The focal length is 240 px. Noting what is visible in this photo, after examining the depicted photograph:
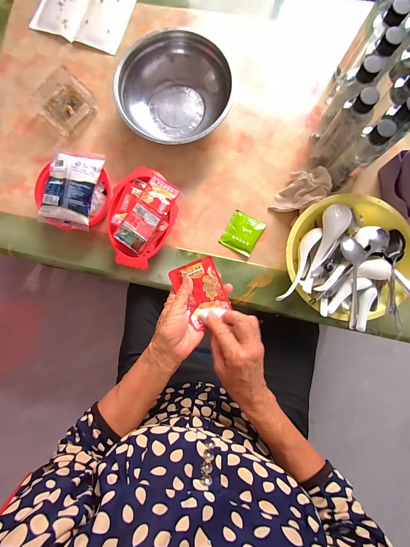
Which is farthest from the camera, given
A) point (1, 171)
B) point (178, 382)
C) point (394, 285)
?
point (1, 171)

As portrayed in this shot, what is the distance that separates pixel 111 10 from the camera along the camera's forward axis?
2.106ft

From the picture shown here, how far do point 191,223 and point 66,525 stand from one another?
1.727ft

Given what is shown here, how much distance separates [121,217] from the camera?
52.9 centimetres

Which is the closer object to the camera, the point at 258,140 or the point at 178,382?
the point at 178,382

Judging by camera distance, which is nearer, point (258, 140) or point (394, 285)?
point (394, 285)

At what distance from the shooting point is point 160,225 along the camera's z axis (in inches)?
20.86

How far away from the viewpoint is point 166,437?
25.9 cm

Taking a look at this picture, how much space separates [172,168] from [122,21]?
409 millimetres

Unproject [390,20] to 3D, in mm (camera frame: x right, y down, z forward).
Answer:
(312, -428, 483)

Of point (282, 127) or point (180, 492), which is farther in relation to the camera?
point (282, 127)

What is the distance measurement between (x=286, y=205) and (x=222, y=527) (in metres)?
0.553

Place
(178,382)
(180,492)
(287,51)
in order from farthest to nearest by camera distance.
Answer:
1. (287,51)
2. (178,382)
3. (180,492)

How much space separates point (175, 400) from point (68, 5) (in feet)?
3.160

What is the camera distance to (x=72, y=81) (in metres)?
0.604

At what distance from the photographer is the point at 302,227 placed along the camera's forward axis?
0.546 m

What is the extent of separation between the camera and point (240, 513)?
20.7 centimetres

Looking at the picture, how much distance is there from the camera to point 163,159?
608 mm

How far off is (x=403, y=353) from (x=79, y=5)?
1552mm

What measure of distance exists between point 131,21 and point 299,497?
3.272 ft

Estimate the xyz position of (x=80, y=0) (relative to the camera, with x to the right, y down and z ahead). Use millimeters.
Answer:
(-321, -684, 638)

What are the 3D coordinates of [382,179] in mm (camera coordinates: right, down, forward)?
(388, -204, 598)

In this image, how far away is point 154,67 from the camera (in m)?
0.565
